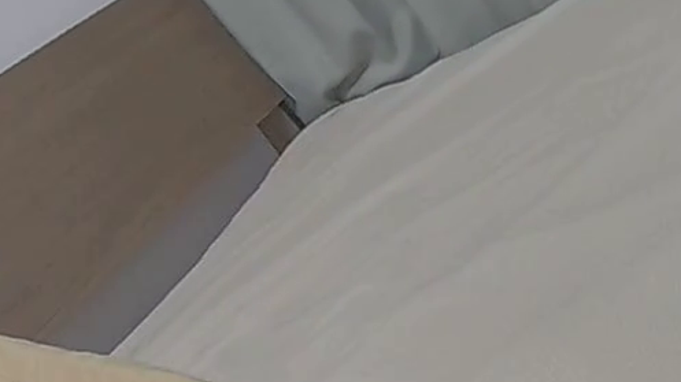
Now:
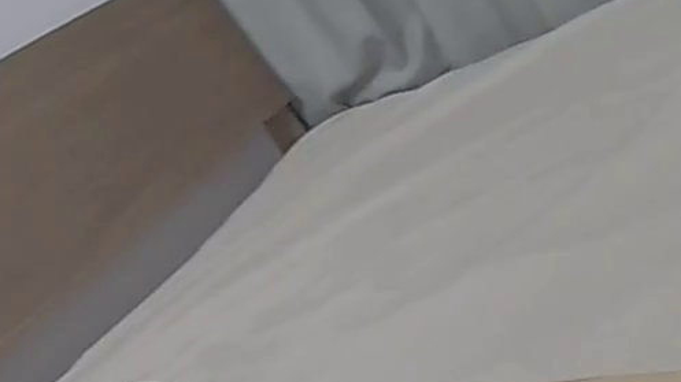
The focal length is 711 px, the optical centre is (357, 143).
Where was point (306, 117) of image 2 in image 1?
[299, 115]
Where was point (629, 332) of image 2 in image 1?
[646, 298]
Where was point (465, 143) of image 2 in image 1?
[463, 129]
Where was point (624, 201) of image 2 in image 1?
[627, 174]
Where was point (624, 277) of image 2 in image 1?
[635, 246]
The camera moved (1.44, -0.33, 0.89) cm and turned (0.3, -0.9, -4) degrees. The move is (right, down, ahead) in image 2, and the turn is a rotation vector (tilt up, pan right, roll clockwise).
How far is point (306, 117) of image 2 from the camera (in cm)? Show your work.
Match in image 1: (299, 115)
Lens distortion: small
Without the rotation = (299, 115) rotated by (-0.3, 0.9, 4) degrees = (312, 115)
Disparity in x = 312 - 306 = 6 px, too small to triangulate
Depth ~ 158.8 cm
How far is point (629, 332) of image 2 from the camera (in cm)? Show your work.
Match in image 1: (646, 298)
Lens distortion: too large to triangulate
Depth ~ 41.9 cm
